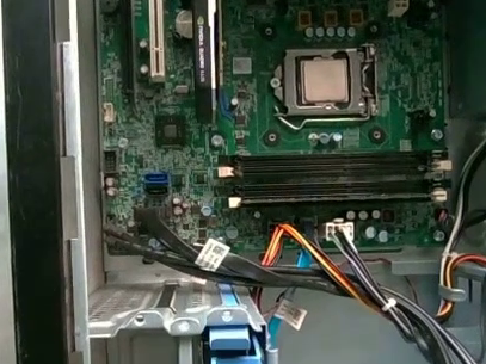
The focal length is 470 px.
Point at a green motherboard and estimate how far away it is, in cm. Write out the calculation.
Location: (274, 82)
Opposite edges: (102, 91), (444, 91)
Size in pixels = 444 - 102 = 342 px
Real size ~ 24.4 cm
Distance from the camera = focal length * real size / size in pixels = 470 * 24.4 / 342 = 33.5 cm
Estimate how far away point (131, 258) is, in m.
0.344
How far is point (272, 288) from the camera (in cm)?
29.1
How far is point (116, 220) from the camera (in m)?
0.328
